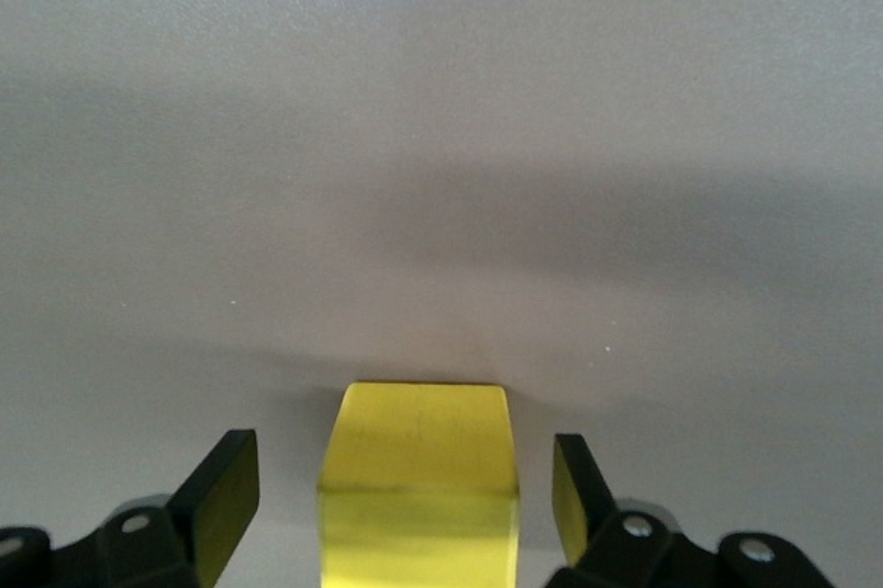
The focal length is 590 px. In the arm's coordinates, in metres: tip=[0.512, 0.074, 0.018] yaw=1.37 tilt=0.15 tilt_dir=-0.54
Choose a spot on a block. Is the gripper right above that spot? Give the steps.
Block: pixel (417, 488)
Going straight down, the gripper lands at: (410, 455)
Error right in the picture ≈ 0.004 m
Error up in the picture ≈ 0.007 m, ignoring height (the point only appears below the landing spot because of the viewpoint)
Picture right, in the arm's axes = (cos(yaw), sin(yaw)) = (cos(1.37), sin(1.37)) = (0.199, 0.980)
Picture up, in the arm's axes = (-sin(yaw), cos(yaw)) = (-0.980, 0.199)
Move = error right * picture right + error up * picture up = 0.004 * (0.199, 0.980) + 0.007 * (-0.980, 0.199) = (-0.006, 0.005) m
New position = tip + move = (0.512, 0.074) + (-0.006, 0.005) = (0.506, 0.079) m
Distance to move = sqrt((-0.006)^2 + 0.005^2) = 0.008 m
Lined up (within 0.02 m)? 0.008 < 0.02, so yes
